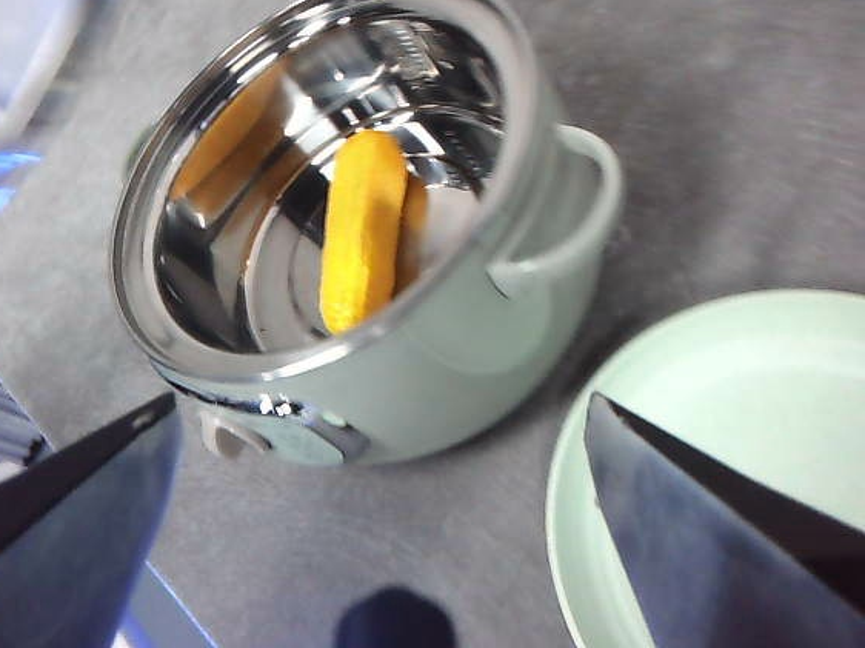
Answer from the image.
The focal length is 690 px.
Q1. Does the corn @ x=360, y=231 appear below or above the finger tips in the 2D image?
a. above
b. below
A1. a.

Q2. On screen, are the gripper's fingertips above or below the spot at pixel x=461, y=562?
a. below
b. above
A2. b.

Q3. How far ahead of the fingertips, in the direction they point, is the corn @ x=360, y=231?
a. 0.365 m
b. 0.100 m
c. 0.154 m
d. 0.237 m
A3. d.

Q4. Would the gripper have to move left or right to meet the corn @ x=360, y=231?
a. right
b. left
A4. b.

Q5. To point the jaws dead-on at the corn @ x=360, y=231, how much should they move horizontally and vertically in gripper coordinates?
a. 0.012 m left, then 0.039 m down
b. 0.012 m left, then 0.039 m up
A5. a.

